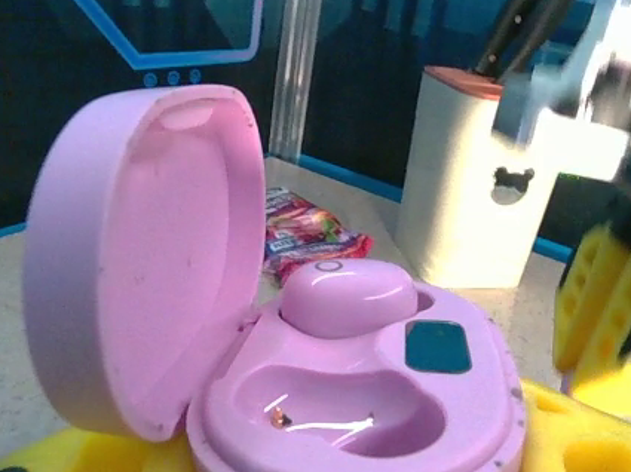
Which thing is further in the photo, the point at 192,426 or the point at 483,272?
the point at 483,272

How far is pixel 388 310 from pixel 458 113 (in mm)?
467

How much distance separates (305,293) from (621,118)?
0.140 metres

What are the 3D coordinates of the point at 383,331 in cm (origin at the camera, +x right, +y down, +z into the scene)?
(1.0, 1.3, 8.1)

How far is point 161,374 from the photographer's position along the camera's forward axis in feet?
0.241

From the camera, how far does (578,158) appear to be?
0.596 ft

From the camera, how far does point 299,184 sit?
0.801 metres

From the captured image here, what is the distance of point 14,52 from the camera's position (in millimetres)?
553

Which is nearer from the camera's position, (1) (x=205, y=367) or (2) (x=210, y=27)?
(1) (x=205, y=367)

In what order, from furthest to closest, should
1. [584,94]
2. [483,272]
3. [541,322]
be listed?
[483,272], [541,322], [584,94]

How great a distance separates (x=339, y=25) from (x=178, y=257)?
825 mm

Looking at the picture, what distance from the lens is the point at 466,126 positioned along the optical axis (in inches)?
20.27

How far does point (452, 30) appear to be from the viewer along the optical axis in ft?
2.458

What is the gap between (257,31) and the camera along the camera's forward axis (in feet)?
2.685

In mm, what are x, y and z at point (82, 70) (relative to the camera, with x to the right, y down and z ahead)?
(-247, -176, 619)

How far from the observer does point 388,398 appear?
0.071 metres

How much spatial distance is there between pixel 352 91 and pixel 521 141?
703mm

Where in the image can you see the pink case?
(325,428)
